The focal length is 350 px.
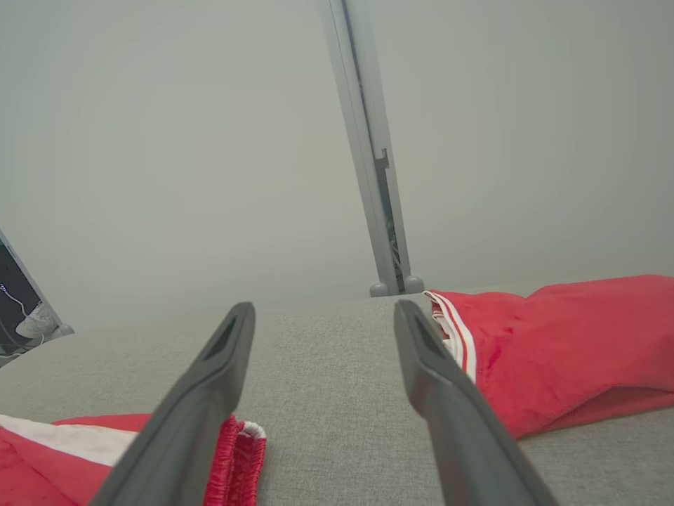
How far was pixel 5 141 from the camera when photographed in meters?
0.800

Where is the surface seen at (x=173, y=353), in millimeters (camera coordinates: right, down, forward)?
(-203, 124, 410)

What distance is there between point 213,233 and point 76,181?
0.368 m

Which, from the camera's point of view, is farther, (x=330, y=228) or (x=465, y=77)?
(x=330, y=228)

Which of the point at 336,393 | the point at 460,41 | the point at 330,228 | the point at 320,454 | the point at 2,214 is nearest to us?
the point at 320,454

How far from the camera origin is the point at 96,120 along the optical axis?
0.736 meters

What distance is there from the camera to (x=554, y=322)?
0.253 meters

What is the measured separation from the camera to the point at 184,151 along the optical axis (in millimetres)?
724

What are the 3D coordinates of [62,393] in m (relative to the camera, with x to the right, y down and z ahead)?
(-0.329, 0.168, 0.380)

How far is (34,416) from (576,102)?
86.4 centimetres

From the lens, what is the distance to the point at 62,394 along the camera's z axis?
380mm

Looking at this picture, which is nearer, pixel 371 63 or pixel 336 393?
pixel 336 393

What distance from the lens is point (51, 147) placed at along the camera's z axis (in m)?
0.781

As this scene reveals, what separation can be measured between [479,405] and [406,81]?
0.638 metres

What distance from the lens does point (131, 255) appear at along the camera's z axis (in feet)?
2.790

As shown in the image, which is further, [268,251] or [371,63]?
[268,251]

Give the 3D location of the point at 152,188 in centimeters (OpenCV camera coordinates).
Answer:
(-41.6, -14.5, 76.9)

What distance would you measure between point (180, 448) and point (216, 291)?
81.7 cm

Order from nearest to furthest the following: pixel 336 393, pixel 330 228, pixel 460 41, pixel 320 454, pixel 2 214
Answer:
pixel 320 454 < pixel 336 393 < pixel 460 41 < pixel 330 228 < pixel 2 214

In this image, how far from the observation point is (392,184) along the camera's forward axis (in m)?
0.678

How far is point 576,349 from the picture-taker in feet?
0.725

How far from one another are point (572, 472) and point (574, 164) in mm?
573

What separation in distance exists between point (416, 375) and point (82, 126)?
933 millimetres
